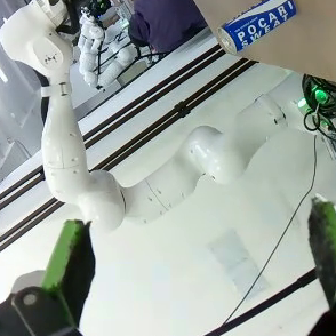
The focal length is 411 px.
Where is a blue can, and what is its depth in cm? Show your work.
Pixel: (258, 21)
Endpoints: (248, 9), (266, 35)
Apparent size = √((266 − 248)² + (35 − 9)²) = 32 px
Actual size ≈ 5.1 cm
Depth = focal length × actual size ÷ apparent size = 411 × 5.1 ÷ 32 = 65.5 cm
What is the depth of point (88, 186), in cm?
95.7
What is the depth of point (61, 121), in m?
0.923
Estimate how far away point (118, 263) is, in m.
1.431
